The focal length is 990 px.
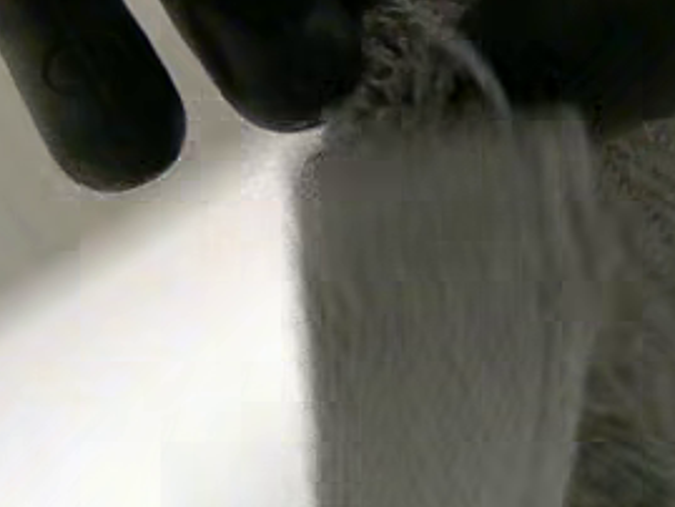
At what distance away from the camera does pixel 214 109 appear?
2.064 feet

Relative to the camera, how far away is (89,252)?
2.092 ft

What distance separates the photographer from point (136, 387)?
456 millimetres

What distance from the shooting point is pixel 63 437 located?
451 millimetres

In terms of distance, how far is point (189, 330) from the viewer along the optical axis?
0.476 metres

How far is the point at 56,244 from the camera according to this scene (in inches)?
24.83

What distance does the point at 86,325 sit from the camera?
55.1 cm

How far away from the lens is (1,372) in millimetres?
557

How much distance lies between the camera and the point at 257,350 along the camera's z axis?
1.399 feet
